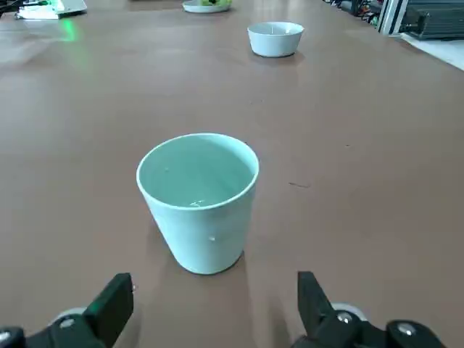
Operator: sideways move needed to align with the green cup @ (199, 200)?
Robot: left: 2.0 cm
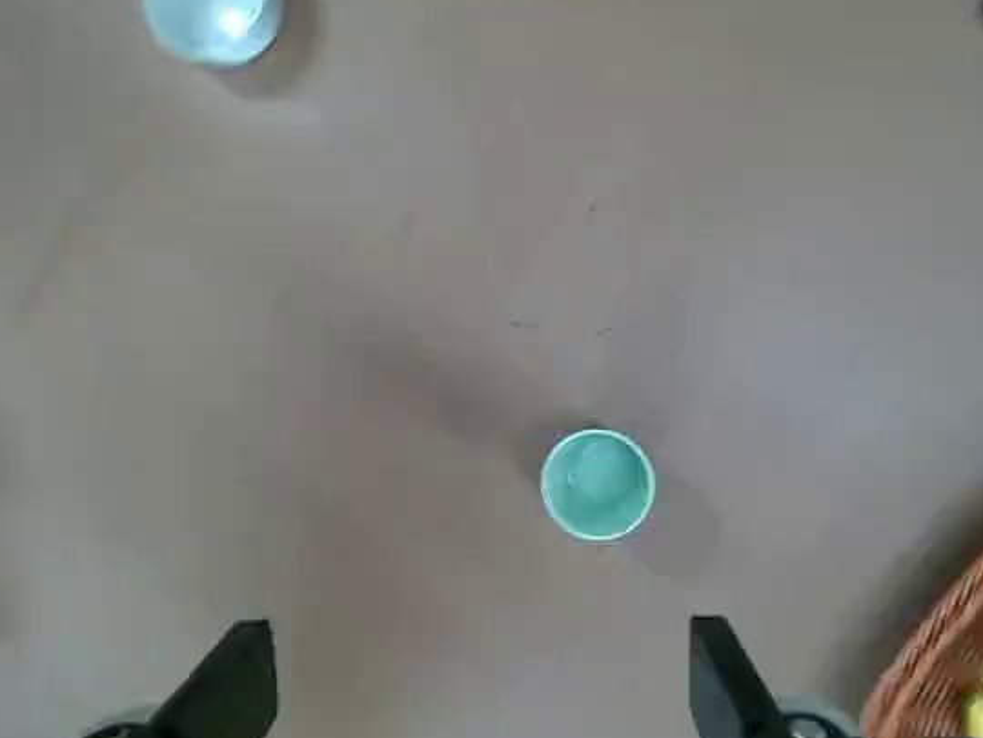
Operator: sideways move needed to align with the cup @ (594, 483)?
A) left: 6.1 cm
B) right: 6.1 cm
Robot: B)
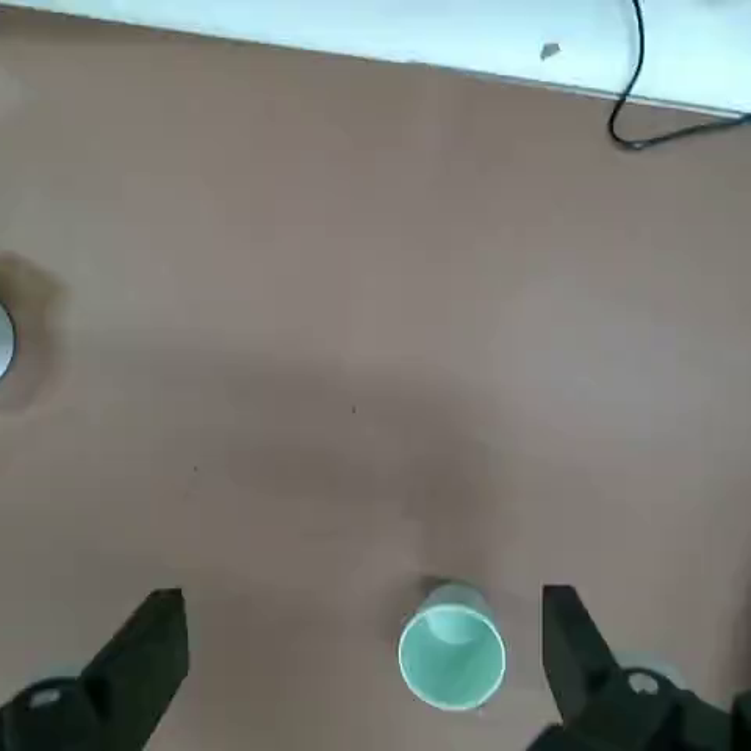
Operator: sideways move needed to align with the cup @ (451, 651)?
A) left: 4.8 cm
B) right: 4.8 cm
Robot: B)
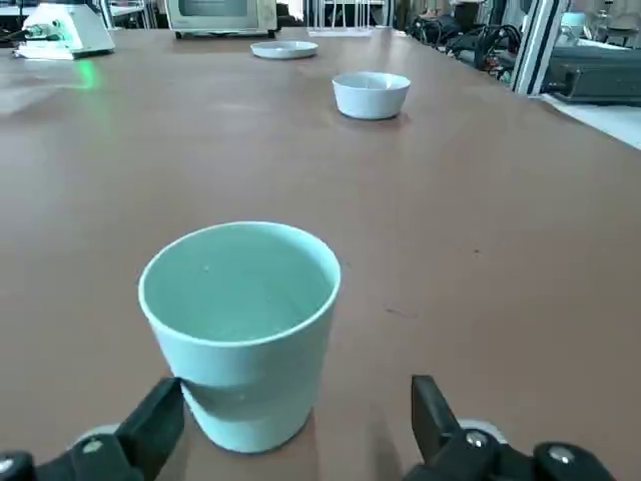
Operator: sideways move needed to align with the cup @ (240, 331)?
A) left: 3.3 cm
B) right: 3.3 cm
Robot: A)
